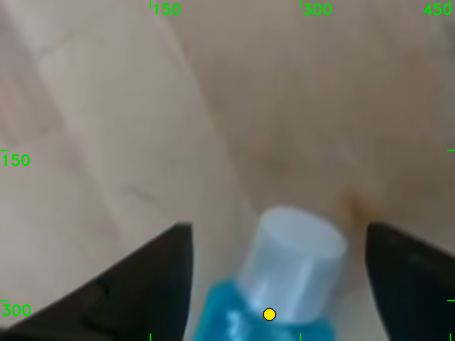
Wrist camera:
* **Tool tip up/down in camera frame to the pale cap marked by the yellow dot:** down
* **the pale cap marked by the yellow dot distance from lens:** 4 in
